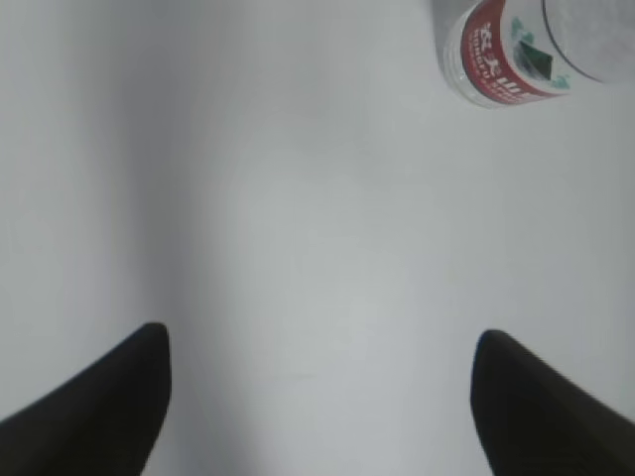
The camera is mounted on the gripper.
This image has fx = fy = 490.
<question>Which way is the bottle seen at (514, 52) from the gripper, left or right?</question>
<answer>right</answer>
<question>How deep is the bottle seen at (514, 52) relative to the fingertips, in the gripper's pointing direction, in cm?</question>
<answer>14.6</answer>
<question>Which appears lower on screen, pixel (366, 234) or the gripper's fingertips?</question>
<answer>the gripper's fingertips</answer>
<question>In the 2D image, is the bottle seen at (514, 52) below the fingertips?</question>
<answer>no</answer>
